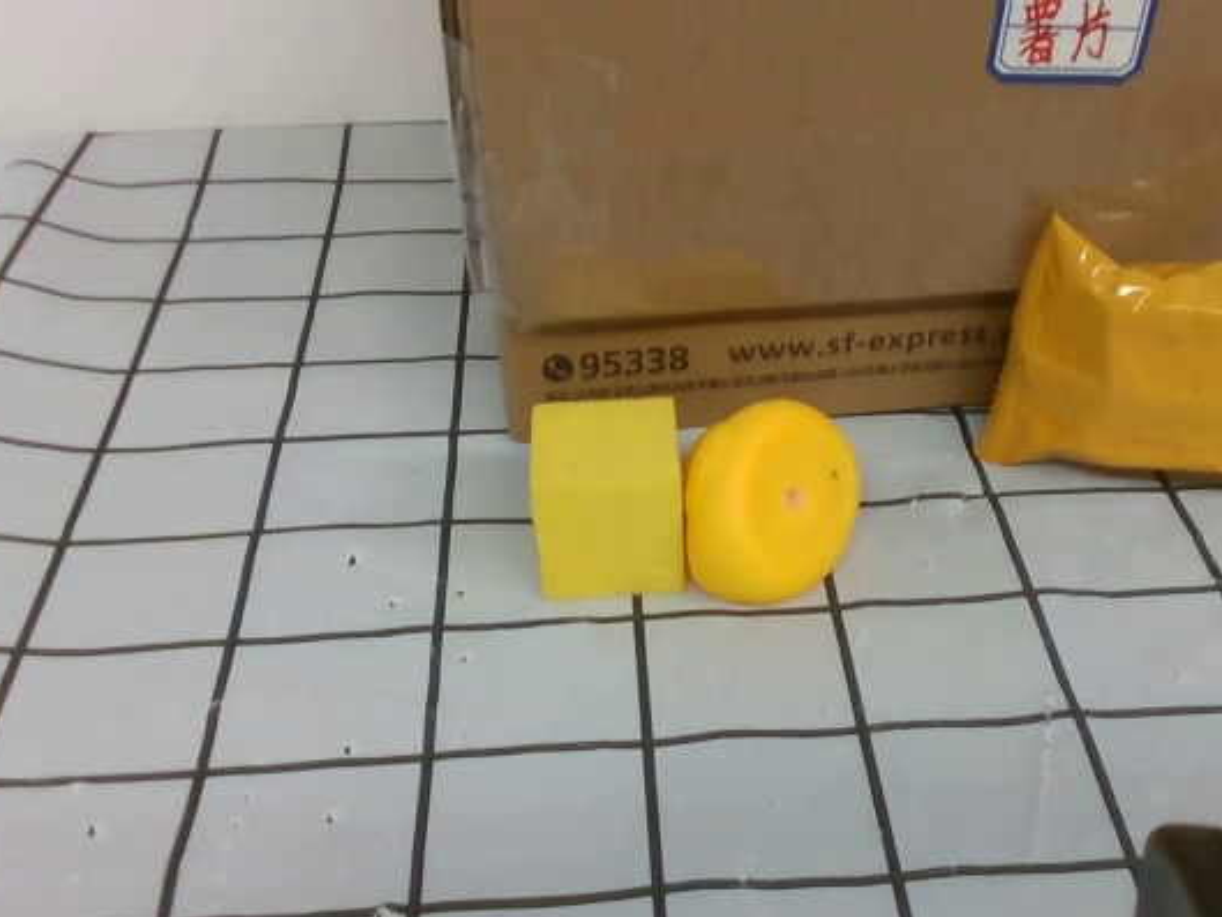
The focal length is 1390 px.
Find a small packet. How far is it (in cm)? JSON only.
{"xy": [1174, 352], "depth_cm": 34.6}
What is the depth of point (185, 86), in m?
0.533
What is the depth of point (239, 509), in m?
0.371
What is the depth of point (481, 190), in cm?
33.8
